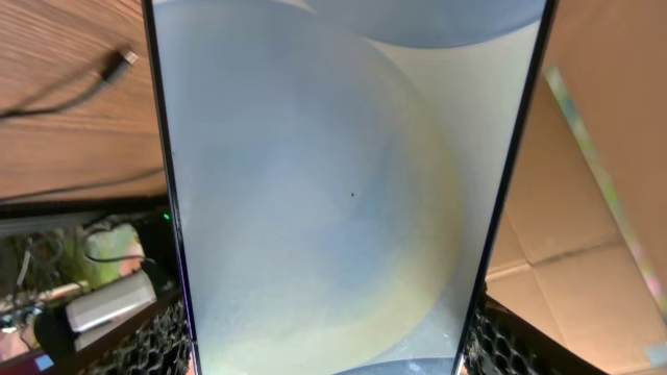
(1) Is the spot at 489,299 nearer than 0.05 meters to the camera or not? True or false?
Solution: false
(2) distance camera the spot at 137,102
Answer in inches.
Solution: Approximately 11.1 inches.
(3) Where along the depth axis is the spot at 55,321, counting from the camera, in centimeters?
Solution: It's roughly 58.3 centimeters from the lens.
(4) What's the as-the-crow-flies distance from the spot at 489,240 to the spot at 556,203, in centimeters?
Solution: It's about 92.4 centimeters.
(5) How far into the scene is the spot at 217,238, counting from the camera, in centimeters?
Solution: That's 7.9 centimeters.
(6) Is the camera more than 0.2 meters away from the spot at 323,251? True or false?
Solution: false
